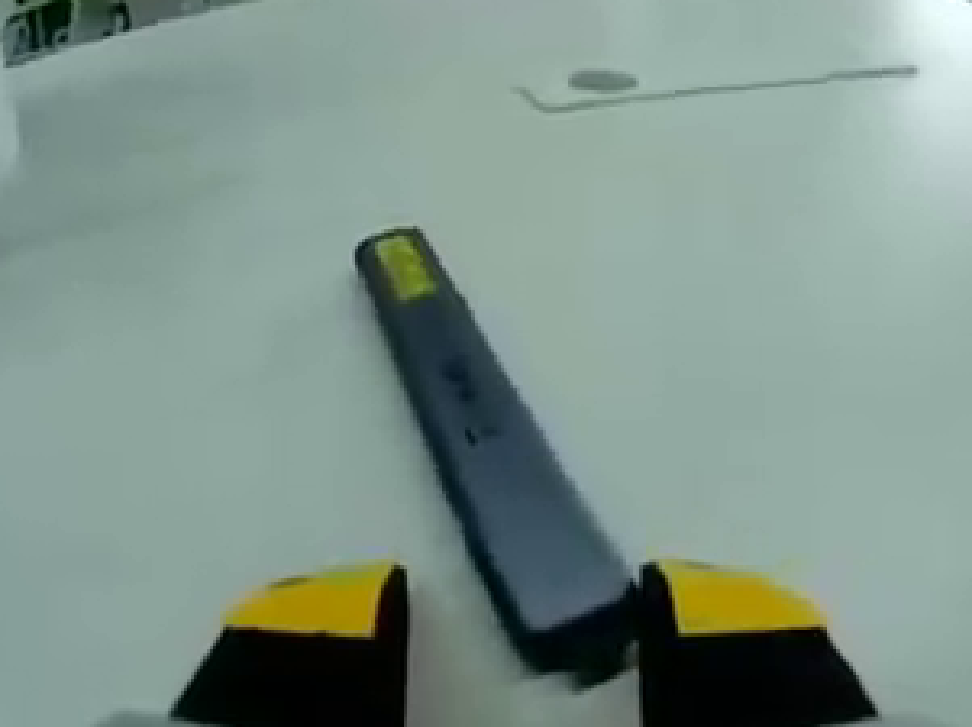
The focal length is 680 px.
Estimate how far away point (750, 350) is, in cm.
17.9
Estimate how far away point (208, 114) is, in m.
0.392
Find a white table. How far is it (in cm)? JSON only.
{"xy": [14, 424], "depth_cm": 16.3}
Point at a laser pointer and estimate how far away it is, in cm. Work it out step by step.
Pixel: (486, 434)
Opposite edges: (441, 481), (542, 430)
Size in pixels = √((542 − 441)² + (481 − 430)²) = 113 px
True size ≈ 2.4 cm
Depth = focal length × true size ÷ size in pixels = 680 × 2.4 ÷ 113 = 14.4 cm
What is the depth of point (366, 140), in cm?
32.7
